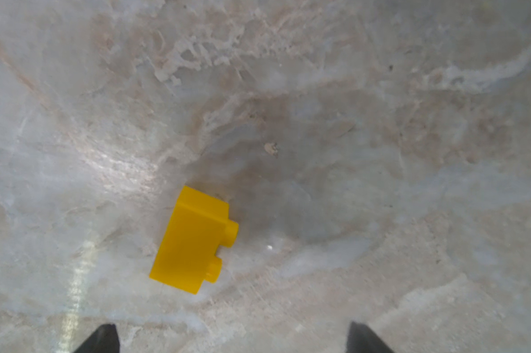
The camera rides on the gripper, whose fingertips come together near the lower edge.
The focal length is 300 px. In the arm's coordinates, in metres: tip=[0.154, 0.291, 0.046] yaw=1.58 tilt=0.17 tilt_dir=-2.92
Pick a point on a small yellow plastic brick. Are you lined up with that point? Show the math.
Small yellow plastic brick: at (200, 228)
Spot straight below the gripper: (234, 272)
Gap right in the picture ≈ -0.011 m
Gap up in the picture ≈ 0.027 m
Picture right, in the arm's axes = (cos(yaw), sin(yaw)) = (cos(1.58), sin(1.58)) = (-0.009, 1.000)
Picture up, in the arm's axes = (-sin(yaw), cos(yaw)) = (-1.000, -0.009)
Move = gap right × picture right + gap up × picture up = -0.011 × (-0.009, 1.000) + 0.027 × (-1.000, -0.009) = (-0.027, -0.011) m
Goal = tip + move = (0.154, 0.291) + (-0.027, -0.011) = (0.127, 0.280) m
Length of the move = √((-0.027)² + (-0.011)²) = 0.029 m
Lined up (within 0.02 m)? 0.029 ≥ 0.02, so no
